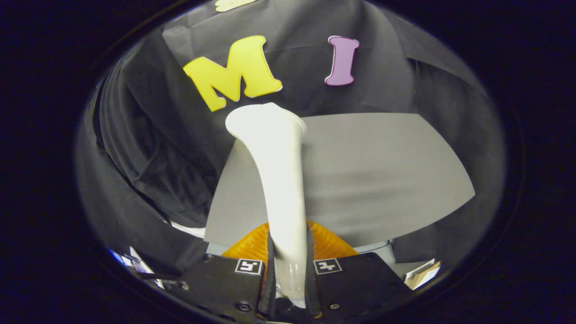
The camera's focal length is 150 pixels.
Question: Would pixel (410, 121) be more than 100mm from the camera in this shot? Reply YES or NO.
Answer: YES

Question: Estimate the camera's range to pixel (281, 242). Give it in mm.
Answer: Its depth is about 102mm.

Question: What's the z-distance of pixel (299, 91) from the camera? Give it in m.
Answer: 0.581m from the camera.

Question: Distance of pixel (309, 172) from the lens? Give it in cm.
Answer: Pixel (309, 172) sits about 22.0cm away.

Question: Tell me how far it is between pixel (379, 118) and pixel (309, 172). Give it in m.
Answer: About 0.243m.

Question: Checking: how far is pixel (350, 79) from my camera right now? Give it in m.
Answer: I'd say 0.521m.

